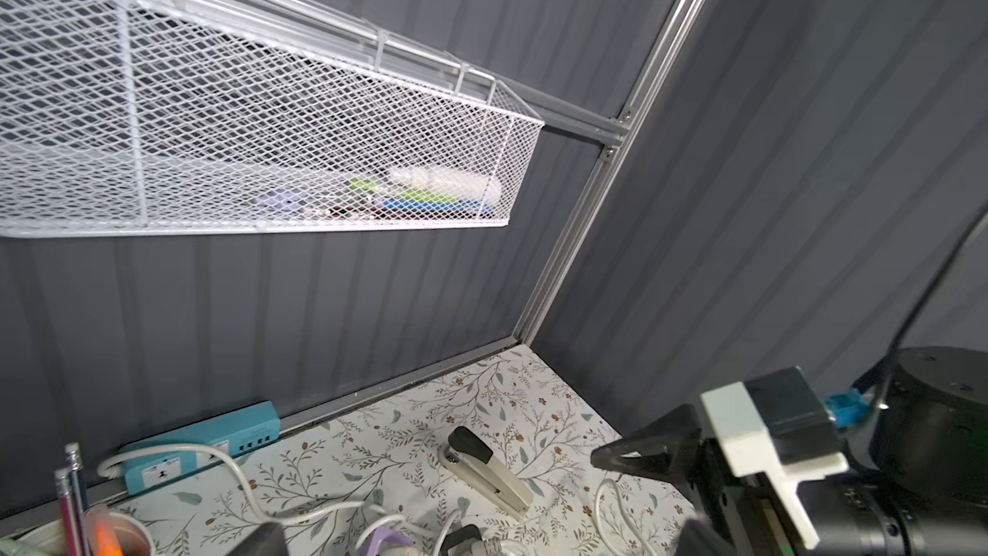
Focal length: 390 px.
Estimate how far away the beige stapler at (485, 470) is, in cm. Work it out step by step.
Real span ≈ 14.1 cm
Edges: (447, 441), (530, 503)
Apparent span = √((530 - 447)² + (503 - 441)²) = 104 px
Distance = focal length · real span / apparent span = 390 · 14.1 / 104 = 52.9 cm
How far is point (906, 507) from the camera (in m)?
0.212
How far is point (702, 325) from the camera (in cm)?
68.8
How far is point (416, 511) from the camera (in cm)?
51.8
